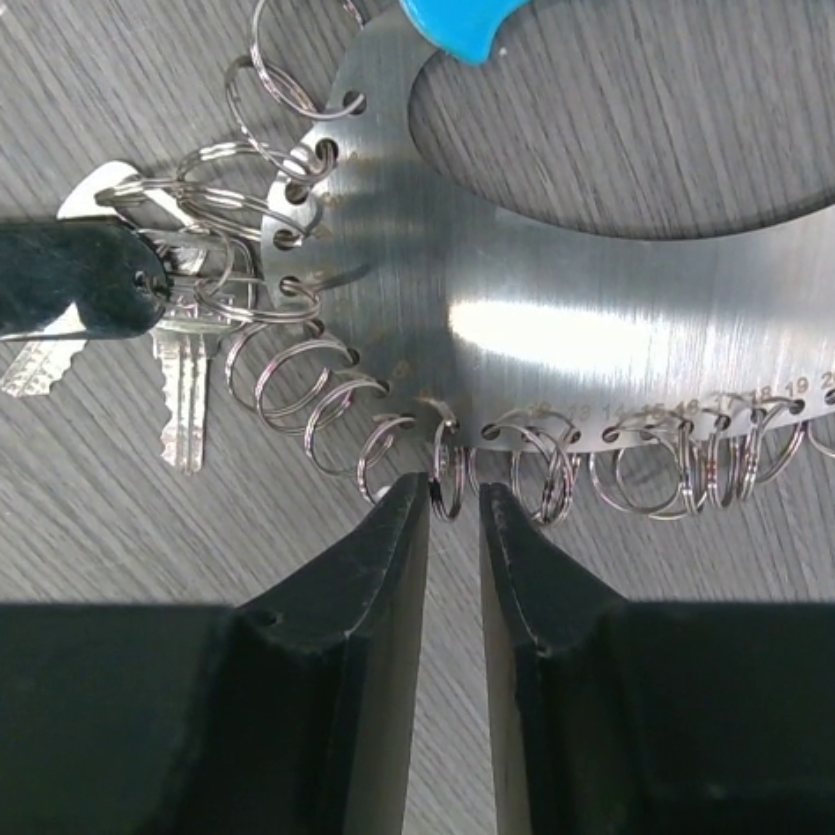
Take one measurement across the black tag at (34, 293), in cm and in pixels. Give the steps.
Actual span ≈ 2.2 cm
Edges: (33, 221), (35, 341)
Apparent span = sqrt((35 - 33)^2 + (341 - 221)^2) = 120 px
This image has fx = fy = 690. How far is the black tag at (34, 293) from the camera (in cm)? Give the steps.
Depth = focal length * actual span / apparent span = 690 * 2.2 / 120 = 12.7 cm
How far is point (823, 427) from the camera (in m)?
0.176
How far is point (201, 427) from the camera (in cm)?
14.6
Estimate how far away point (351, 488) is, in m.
0.159
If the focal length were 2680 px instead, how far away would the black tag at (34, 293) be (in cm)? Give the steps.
Depth = focal length * actual span / apparent span = 2680 * 2.2 / 120 = 49.1 cm
